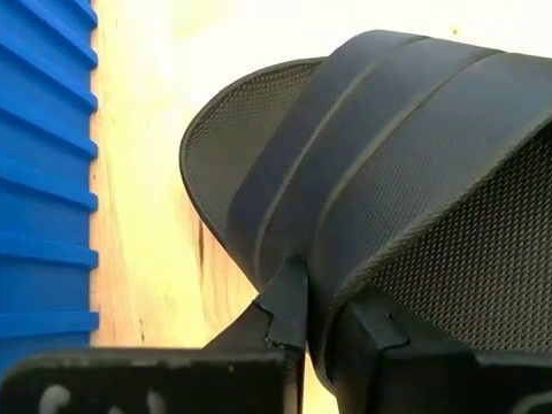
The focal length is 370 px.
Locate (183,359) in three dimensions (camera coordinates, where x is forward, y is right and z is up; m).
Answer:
(0.034, -0.009, -0.014)

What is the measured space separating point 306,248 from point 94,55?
19.6 centimetres

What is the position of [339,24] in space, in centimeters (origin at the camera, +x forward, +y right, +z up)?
(19.0, 3.2, 9.3)

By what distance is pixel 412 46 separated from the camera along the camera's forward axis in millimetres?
111

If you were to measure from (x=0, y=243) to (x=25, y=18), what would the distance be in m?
0.11

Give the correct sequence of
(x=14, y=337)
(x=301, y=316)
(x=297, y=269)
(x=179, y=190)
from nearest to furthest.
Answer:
(x=301, y=316) → (x=297, y=269) → (x=14, y=337) → (x=179, y=190)

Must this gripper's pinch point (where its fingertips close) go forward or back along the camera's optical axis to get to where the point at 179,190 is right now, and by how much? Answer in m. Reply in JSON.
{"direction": "forward", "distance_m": 0.081}

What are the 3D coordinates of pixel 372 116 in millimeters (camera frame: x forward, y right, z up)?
(102, 26, 25)

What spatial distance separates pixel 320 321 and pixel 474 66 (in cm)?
7.5

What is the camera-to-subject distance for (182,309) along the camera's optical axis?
174 millimetres

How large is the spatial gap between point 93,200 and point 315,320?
6.16 inches

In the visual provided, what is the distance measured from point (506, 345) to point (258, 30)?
0.18m

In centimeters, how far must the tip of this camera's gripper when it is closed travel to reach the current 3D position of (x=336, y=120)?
4.7

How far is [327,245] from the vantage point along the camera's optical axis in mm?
93

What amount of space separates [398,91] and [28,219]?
15.6 cm

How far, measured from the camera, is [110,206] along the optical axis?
0.645 ft

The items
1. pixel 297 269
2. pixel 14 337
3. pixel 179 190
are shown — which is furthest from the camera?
pixel 179 190

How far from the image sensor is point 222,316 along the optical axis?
169mm

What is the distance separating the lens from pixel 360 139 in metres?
0.10

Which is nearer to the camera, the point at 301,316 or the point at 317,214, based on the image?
the point at 301,316

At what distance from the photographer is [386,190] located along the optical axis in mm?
90

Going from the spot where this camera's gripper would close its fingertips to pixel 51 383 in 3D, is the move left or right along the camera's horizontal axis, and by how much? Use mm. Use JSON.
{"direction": "left", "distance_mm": 29}

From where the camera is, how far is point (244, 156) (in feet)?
0.52

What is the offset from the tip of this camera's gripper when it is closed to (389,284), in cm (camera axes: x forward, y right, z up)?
(1.6, 3.0, -0.6)

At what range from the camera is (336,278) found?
83 mm

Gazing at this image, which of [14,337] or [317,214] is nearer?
[317,214]

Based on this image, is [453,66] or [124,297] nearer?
[453,66]
